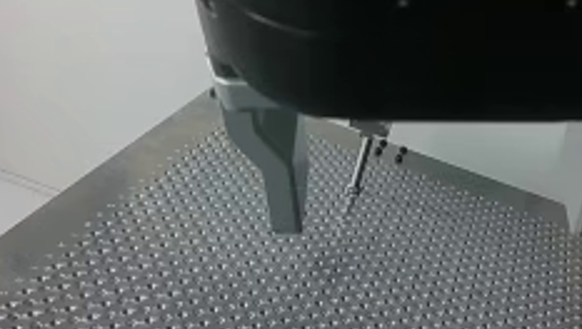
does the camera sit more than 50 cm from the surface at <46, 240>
yep

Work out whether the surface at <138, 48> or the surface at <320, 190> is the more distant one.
the surface at <138, 48>

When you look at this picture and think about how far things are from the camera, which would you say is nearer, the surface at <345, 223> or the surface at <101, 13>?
the surface at <345, 223>

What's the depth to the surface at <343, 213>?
roughly 86.4 cm

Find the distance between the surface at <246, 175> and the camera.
roughly 88.7 cm

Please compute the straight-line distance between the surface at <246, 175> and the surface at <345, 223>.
roughly 13.1 cm

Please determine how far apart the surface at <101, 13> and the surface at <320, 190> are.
roughly 97.6 cm

